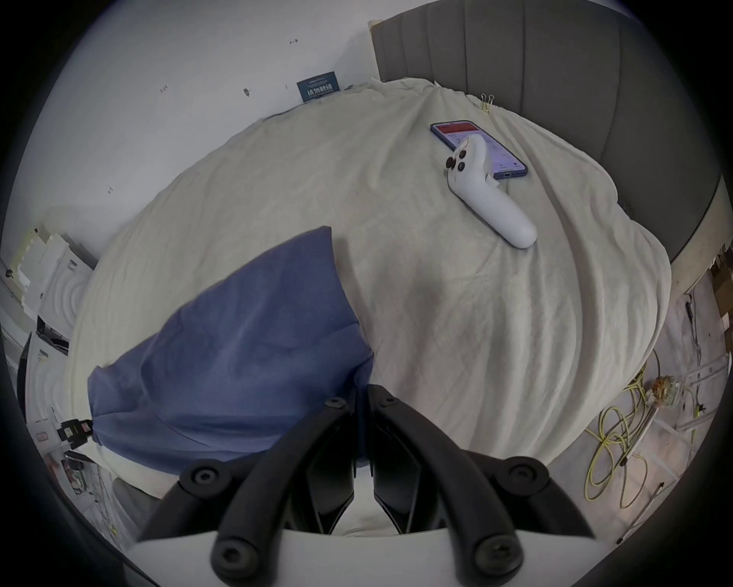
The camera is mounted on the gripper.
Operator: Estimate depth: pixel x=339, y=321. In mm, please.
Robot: 148 millimetres
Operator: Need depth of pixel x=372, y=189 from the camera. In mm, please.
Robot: 218 millimetres
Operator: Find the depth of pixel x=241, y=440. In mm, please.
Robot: 124 millimetres
